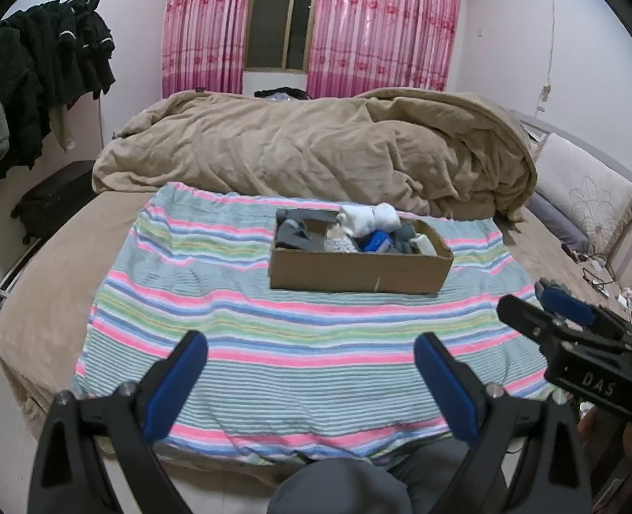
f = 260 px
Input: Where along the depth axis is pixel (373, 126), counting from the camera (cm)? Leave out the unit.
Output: 55.6
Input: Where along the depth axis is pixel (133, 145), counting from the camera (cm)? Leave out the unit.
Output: 53.9
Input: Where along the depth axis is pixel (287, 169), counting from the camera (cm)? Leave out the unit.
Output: 54.6
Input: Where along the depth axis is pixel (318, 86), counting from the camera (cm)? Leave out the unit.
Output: 230.6
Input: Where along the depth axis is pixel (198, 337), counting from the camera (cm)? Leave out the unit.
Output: 9.9
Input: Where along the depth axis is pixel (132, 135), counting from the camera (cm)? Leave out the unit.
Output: 54.8
